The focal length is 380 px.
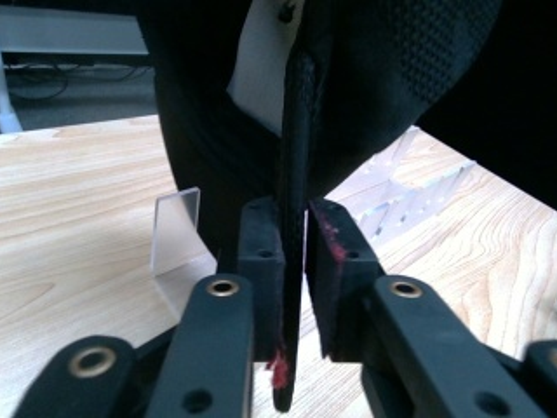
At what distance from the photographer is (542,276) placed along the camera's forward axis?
0.37 meters

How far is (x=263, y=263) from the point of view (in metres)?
0.08

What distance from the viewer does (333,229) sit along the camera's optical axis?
9.3cm

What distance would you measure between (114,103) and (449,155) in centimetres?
154.3

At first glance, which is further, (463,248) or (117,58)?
(117,58)

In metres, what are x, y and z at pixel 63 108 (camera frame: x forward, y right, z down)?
(1.513, -0.896, -0.417)

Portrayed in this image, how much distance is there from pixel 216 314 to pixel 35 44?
1668 mm

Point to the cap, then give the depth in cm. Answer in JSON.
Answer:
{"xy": [295, 175], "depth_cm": 8.9}

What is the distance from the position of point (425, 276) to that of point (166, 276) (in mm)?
211

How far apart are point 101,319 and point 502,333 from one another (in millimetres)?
286

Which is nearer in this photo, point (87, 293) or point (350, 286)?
point (350, 286)

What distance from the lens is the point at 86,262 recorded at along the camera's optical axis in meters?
0.24

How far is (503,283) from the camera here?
345 mm

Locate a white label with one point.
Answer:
(263, 72)

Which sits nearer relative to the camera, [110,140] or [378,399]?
[378,399]

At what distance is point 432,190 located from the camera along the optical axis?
0.32 metres

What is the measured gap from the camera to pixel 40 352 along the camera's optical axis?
0.19 meters

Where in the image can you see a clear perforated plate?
(409, 199)

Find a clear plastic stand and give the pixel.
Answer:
[174, 232]

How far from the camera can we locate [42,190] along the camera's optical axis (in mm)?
277

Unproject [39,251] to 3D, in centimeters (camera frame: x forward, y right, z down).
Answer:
(23.5, -15.6, 2.8)
